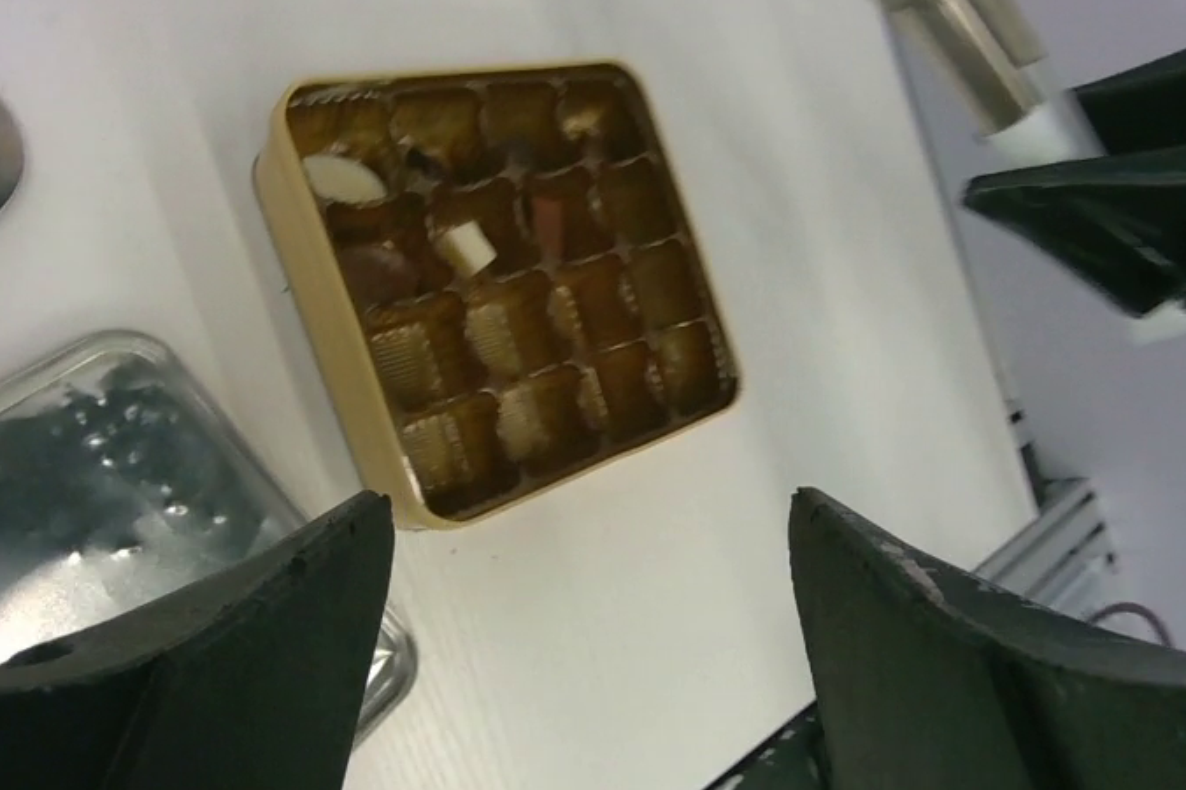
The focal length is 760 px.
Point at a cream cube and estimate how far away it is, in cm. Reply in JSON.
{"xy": [465, 251], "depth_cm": 32.7}
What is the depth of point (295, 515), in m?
0.31
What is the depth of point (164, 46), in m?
0.31
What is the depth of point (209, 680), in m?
0.08
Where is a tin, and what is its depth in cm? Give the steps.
Position in the image: (334, 320)
Edge pixels: (424, 73), (573, 476)
Size in pixels = sqrt((573 - 424)^2 + (476 - 73)^2) = 430 px
Real size ≈ 18.1 cm
Depth = focal length * real size / size in pixels = 760 * 18.1 / 430 = 32.0 cm
